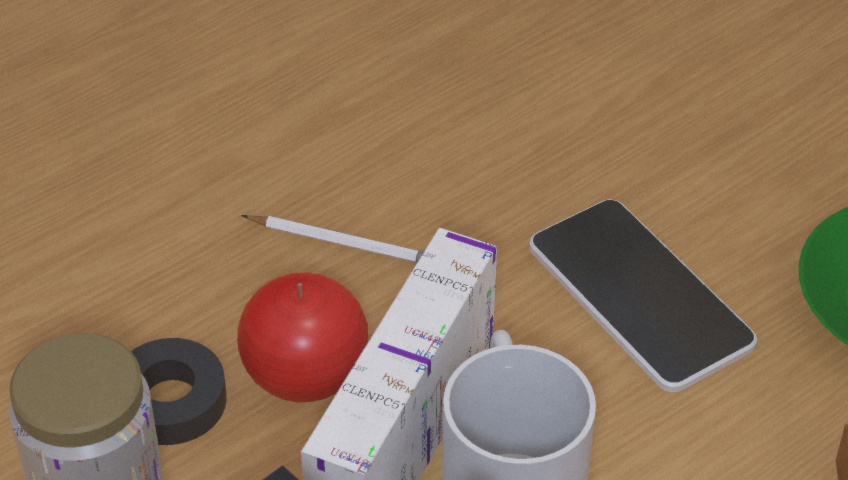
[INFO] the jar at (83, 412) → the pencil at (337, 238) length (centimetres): 29.7
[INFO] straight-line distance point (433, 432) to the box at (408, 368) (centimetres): 7.2
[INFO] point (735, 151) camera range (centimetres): 127.1
